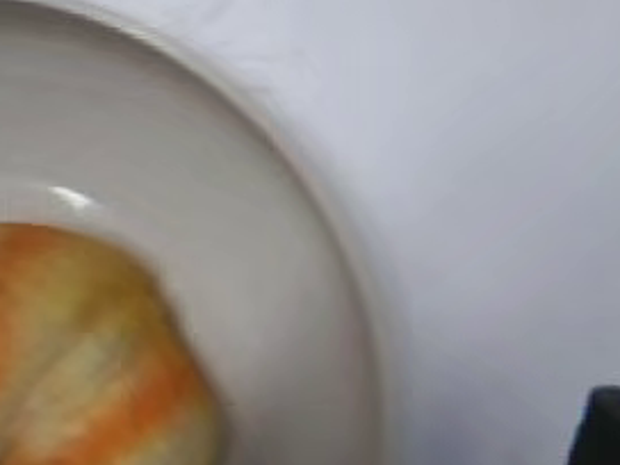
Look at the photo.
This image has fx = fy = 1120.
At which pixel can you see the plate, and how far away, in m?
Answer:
(290,274), 0.283 m
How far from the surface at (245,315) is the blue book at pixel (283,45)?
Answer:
not in this picture
